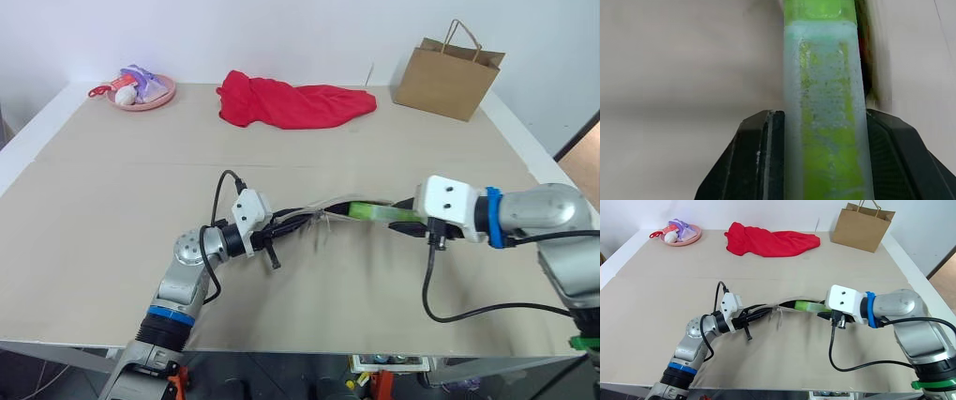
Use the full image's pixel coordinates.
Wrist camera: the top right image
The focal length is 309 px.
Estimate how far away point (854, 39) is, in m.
0.095
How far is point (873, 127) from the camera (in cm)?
8.3
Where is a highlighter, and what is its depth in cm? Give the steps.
Location: (823, 135)
Edges: (786, 110), (865, 109)
Span in pixels = √((865 - 786)² + (110 - 109)²) = 79 px
True span ≈ 2.3 cm
Depth = focal length · true span / span in pixels = 309 · 2.3 / 79 = 9.0 cm
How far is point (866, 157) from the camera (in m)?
0.083
